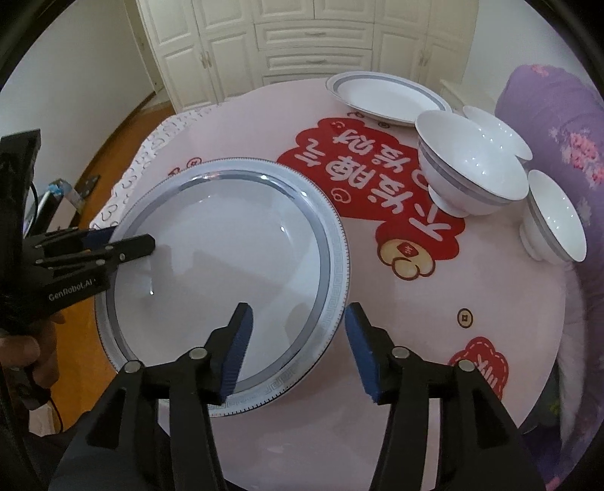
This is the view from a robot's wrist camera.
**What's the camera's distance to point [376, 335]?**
~8.5 cm.

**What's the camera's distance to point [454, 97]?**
~89.2 cm.

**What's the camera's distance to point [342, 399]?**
~12.7 cm.

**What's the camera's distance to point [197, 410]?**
~4.8 cm.

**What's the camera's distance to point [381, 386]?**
~6.3 cm.

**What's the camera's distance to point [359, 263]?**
~17.3 cm.

